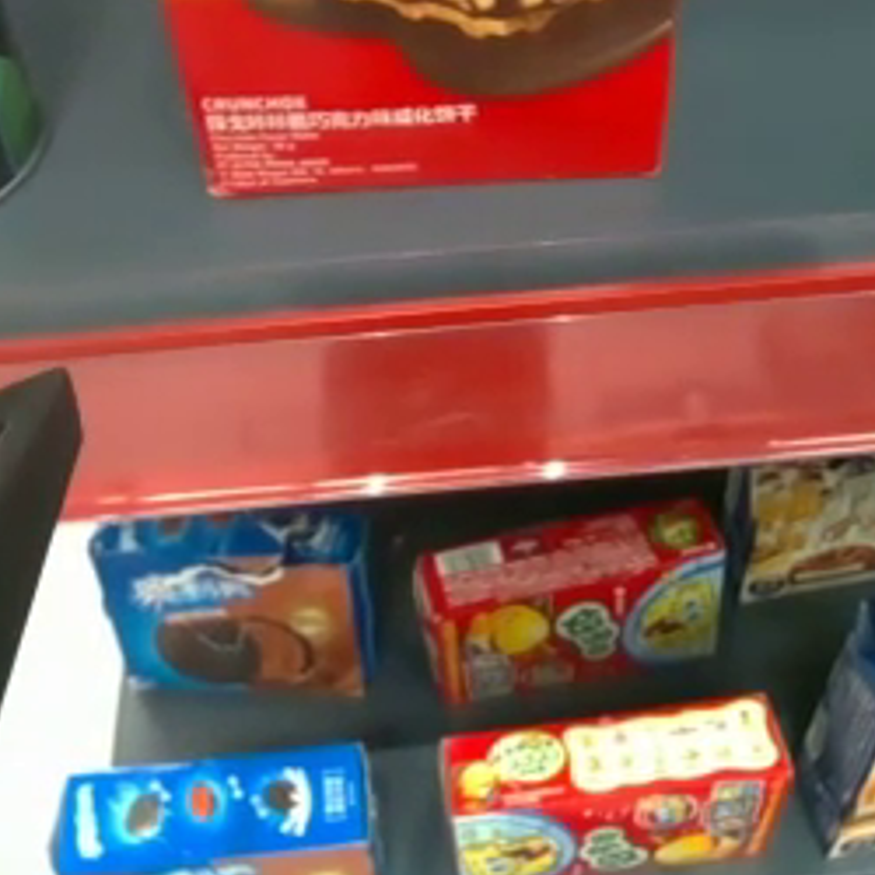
The red pack @ (575, 600) length? -> Around 148 millimeters
Looking at this photo, is the red pack @ (575, 600) or the orange box @ (635, 789) farther from where the picture was taken? -> The red pack
how long the orange box @ (635, 789) in real life -> Around 142 millimeters
